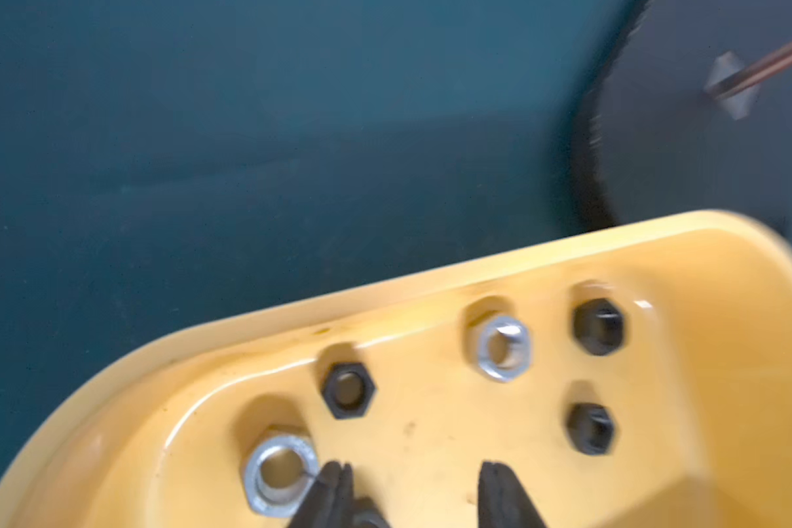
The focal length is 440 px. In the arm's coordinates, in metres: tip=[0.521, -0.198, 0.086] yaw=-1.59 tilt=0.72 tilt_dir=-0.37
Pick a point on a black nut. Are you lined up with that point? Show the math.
Black nut: pixel (348, 390)
Where the gripper would land if it went straight down: (363, 428)
Gap right in the image ~ -0.006 m
Gap up in the image ~ 0.013 m
Image right, in the arm's axes = (cos(yaw), sin(yaw)) = (cos(-1.59), sin(-1.59)) = (-0.019, -1.000)
Image up, in the arm's axes = (-sin(yaw), cos(yaw)) = (1.000, -0.019)
Move = gap right * image right + gap up * image up = -0.006 * (-0.019, -1.000) + 0.013 * (1.000, -0.019) = (0.013, 0.006) m
Target = tip + move = (0.521, -0.198) + (0.013, 0.006) = (0.534, -0.192) m
Distance to move = sqrt(0.013**2 + 0.006**2) = 0.014 m
Lined up (within 0.02 m)? 0.014 < 0.02, so yes
